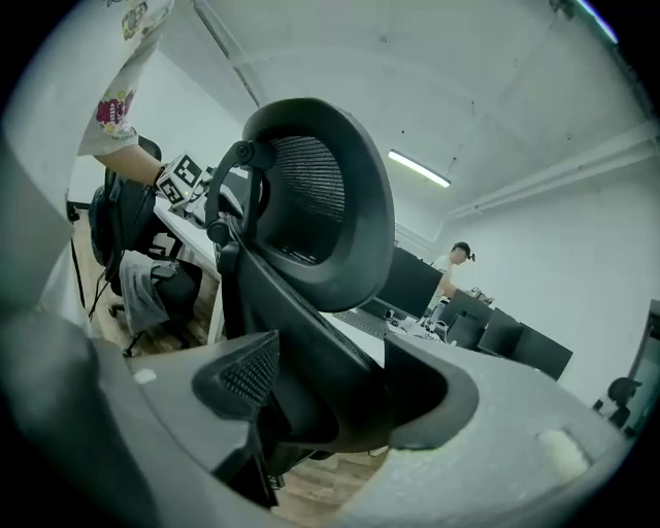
pixel (454, 333) range from camera: 0.9 m.
farther from viewpoint pixel (472, 270) vs pixel (454, 302): Pixel (472, 270).
pixel (396, 139) depth: 2.3 m.
depth to pixel (466, 184): 2.2 m.
measured depth of pixel (209, 286): 1.4 m.
